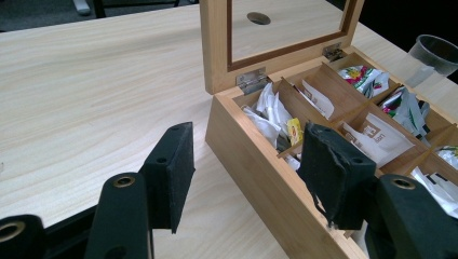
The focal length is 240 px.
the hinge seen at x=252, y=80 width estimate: 2 cm
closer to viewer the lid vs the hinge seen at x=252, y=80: the hinge
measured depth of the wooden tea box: 45 cm
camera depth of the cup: 31 cm
